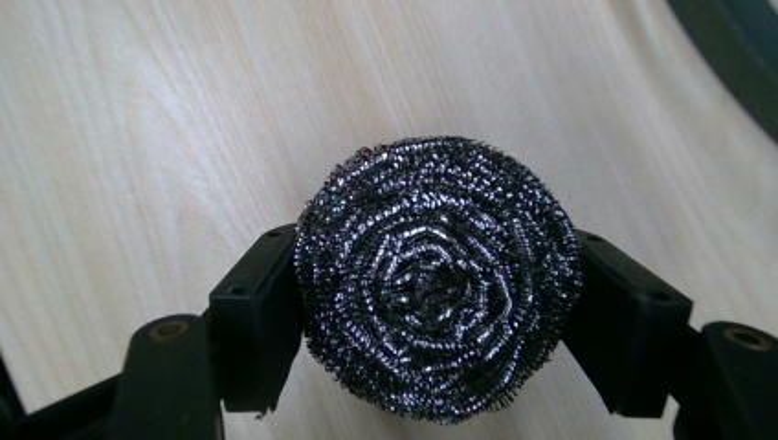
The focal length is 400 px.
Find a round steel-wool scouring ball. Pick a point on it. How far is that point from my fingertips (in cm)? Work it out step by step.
Where the fingertips would meet: pixel (419, 243), depth ≈ 11.2 cm
Round steel-wool scouring ball: pixel (435, 242), depth ≈ 7.2 cm
Forward = object depth - fingertip depth = 7.2 - 11.2 = -4.0 cm
Right of the fingertips ≈ 0.0 cm
Down from the fingertips ≈ -0.2 cm
Distance = sqrt(forward^2 + right^2 + down^2) = sqrt((-4.0)^2 + 0.0^2 + (-0.2)^2) = 4.0 cm
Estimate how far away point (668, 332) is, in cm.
6.5
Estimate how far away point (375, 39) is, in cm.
12.5
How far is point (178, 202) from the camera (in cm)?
12.3
